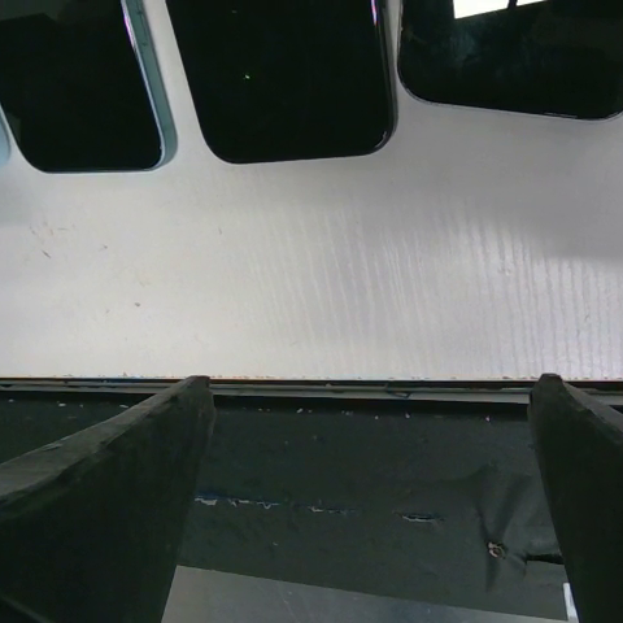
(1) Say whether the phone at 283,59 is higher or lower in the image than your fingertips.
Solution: higher
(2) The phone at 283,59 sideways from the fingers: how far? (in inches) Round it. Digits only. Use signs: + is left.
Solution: 1
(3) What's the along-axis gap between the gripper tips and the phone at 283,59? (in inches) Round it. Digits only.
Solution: 4
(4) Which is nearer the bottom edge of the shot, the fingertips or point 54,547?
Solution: point 54,547
